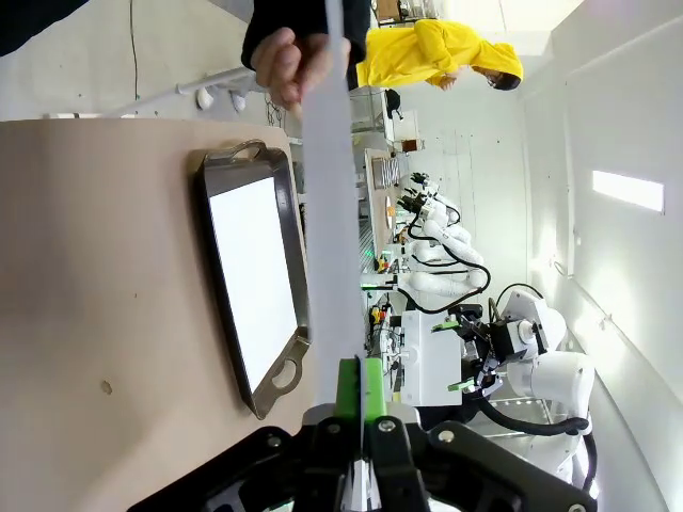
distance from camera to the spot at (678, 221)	166 centimetres
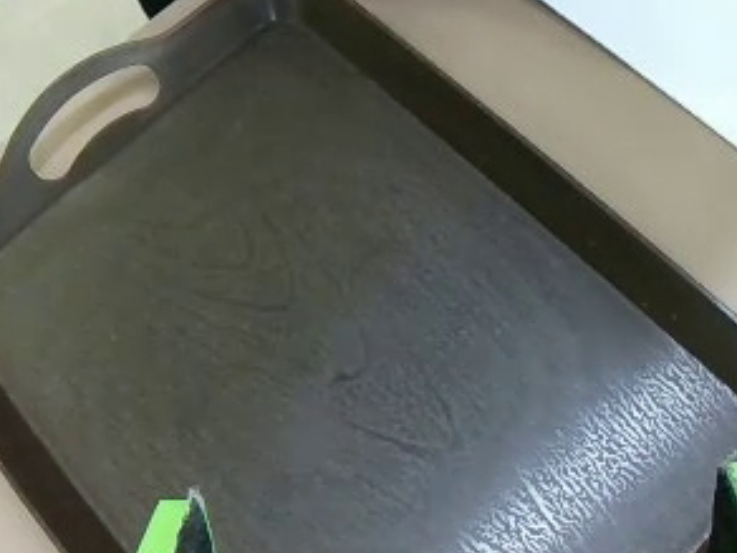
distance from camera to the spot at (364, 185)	43 centimetres
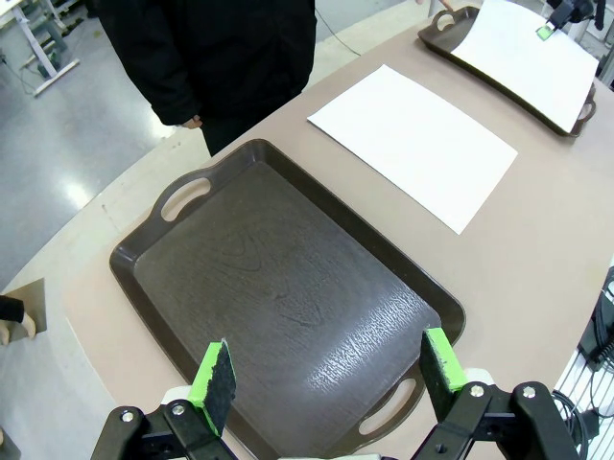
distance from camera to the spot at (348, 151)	49 centimetres
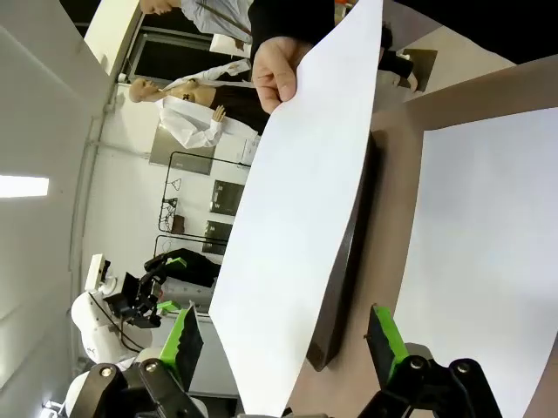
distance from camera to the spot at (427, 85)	166 centimetres
